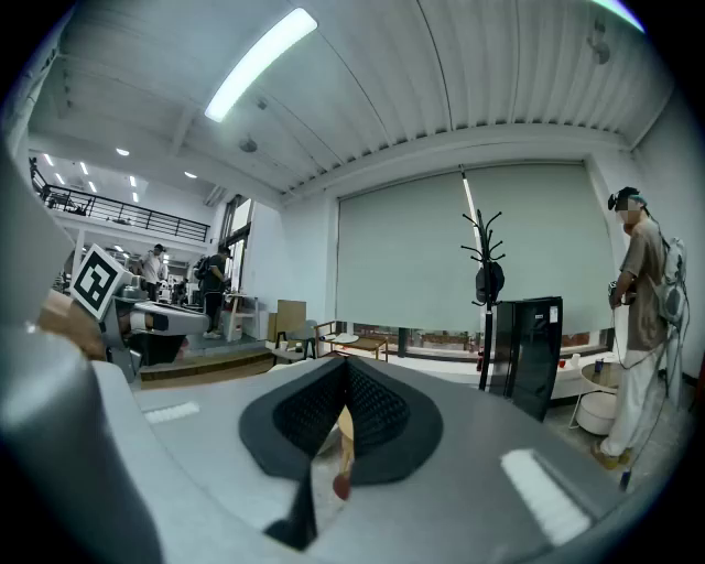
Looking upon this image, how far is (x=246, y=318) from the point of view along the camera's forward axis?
2.58 meters

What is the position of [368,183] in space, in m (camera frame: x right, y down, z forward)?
(0.248, -1.189, 2.007)

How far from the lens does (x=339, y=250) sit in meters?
2.21

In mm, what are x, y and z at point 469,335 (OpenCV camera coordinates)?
(1219, 617, 1420)

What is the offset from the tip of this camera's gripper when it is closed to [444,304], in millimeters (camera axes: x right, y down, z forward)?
(939, 242, 1387)

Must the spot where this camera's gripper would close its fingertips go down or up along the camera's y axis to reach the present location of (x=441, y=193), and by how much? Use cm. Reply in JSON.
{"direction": "up", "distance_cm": 94.8}

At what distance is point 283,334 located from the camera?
1.86 m

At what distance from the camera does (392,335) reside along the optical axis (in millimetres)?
1857

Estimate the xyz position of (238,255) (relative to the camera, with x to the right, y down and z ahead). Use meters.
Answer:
(-3.110, -0.549, 4.163)

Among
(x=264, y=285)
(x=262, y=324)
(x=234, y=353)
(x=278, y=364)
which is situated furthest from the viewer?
(x=264, y=285)

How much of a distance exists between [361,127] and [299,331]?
2399mm

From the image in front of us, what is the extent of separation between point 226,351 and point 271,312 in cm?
92.9

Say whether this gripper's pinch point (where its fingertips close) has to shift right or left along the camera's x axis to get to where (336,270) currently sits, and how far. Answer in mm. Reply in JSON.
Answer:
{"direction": "left", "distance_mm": 165}

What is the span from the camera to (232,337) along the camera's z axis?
212.7 cm

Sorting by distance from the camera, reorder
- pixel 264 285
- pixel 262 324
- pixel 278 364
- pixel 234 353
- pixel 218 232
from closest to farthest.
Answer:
pixel 278 364 < pixel 234 353 < pixel 262 324 < pixel 264 285 < pixel 218 232

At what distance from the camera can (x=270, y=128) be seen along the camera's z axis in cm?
134.5

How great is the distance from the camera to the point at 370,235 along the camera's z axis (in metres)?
1.99

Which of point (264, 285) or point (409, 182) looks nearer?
point (409, 182)

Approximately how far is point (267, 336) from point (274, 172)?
8.384 feet

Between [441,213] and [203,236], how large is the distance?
7.81 meters

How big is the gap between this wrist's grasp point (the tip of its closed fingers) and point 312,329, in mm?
1969

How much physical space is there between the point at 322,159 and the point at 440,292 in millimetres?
2120

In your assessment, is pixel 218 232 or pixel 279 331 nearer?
pixel 279 331

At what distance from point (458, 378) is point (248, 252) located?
13.061ft

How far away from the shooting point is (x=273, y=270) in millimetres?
2650

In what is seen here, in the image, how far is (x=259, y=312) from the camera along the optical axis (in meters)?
2.44

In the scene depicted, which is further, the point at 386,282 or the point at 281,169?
the point at 281,169
